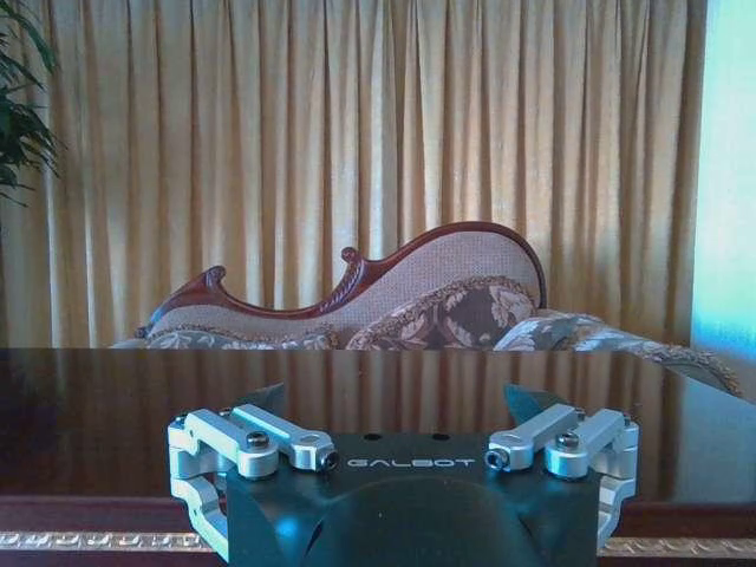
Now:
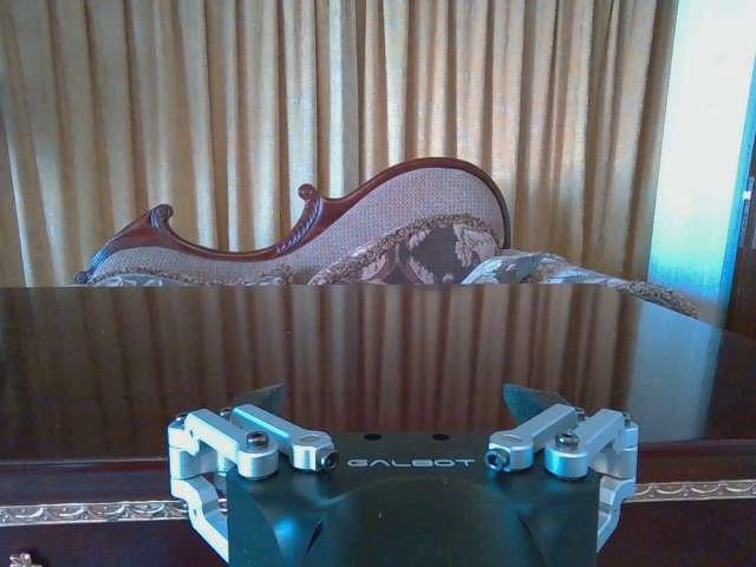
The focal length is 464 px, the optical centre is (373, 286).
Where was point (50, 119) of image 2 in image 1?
[121, 190]
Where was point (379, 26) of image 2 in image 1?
[417, 102]
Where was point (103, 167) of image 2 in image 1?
[164, 231]
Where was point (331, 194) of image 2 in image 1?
[371, 256]
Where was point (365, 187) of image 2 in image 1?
[404, 250]
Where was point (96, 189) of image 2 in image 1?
[156, 251]
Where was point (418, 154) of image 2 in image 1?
[455, 218]
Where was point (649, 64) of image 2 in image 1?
[679, 129]
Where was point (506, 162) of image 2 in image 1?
[540, 224]
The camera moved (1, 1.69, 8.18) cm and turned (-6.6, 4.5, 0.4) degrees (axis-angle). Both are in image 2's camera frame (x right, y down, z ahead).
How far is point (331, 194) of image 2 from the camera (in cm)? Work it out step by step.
In image 1: (371, 256)
Lens distortion: small
Corrected for the turn = (371, 256) rotated by (6.6, -4.5, -0.4) degrees = (334, 202)
Parallax in y = 202 − 194 = 8 px, too small to triangulate
Estimated depth ≈ 230.8 cm
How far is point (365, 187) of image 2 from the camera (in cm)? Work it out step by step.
In image 1: (404, 250)
Lens distortion: small
Corrected for the turn = (404, 250) rotated by (6.6, -4.5, -0.4) degrees = (367, 196)
Parallax in y = 196 − 187 = 9 px, too small to triangulate
Estimated depth ≈ 183.9 cm
